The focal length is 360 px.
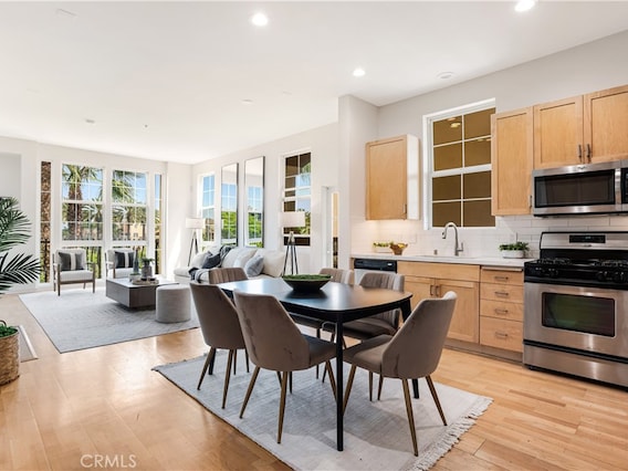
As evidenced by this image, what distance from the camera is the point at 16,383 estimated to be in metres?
2.88

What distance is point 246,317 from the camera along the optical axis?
2.12 meters

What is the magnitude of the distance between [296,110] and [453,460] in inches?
182

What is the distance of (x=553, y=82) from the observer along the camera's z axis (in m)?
3.64

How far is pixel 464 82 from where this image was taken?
4272 millimetres

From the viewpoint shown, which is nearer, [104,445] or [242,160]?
[104,445]

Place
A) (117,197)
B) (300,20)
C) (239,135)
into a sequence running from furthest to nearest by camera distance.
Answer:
(117,197)
(239,135)
(300,20)

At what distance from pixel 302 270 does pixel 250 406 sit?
3.98 meters

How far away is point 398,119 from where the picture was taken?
486 cm

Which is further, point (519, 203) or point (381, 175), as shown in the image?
point (381, 175)

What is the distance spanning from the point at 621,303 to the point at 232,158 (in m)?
7.13

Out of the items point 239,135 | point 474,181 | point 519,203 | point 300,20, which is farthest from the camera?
point 239,135

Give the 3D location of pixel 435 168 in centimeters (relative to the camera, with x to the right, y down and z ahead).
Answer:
(155, -86, 468)

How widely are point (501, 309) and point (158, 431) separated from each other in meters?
3.01

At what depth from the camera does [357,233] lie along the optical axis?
469 cm

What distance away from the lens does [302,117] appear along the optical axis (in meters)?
5.66

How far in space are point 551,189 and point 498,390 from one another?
188 cm

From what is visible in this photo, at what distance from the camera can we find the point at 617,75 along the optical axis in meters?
3.30

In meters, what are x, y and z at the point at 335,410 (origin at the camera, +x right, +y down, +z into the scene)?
(0.15, 1.20, 2.49)

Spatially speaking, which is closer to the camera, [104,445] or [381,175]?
[104,445]

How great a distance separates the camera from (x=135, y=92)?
464 centimetres

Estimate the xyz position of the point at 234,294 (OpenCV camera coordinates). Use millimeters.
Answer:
(-460, 343, 2110)

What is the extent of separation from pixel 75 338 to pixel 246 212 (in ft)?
13.8
